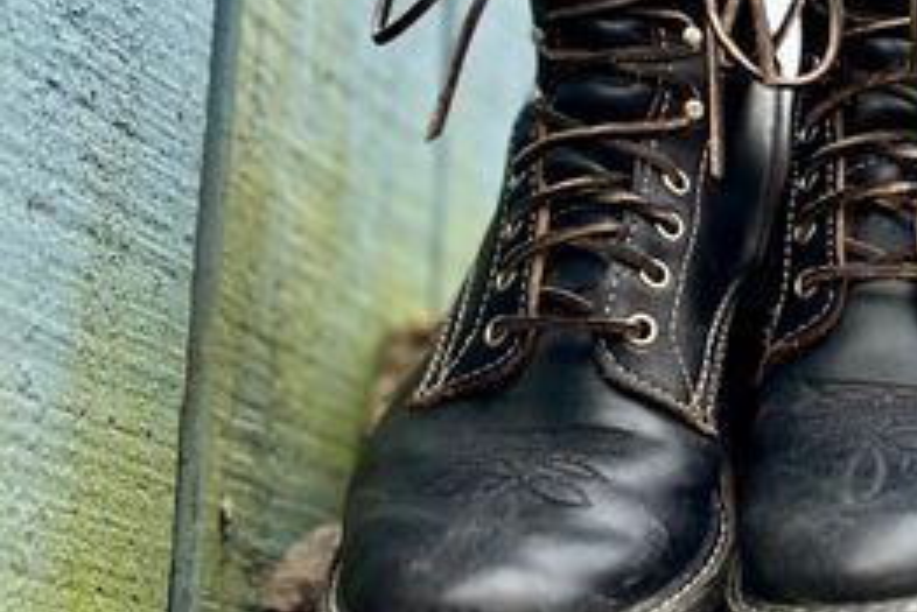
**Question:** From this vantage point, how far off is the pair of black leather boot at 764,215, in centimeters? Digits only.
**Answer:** 103.9

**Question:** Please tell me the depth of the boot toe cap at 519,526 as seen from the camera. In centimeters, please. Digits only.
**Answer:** 89.0

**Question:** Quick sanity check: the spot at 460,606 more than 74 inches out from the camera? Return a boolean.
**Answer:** False

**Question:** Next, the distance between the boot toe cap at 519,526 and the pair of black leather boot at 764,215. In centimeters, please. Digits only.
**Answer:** 18.1

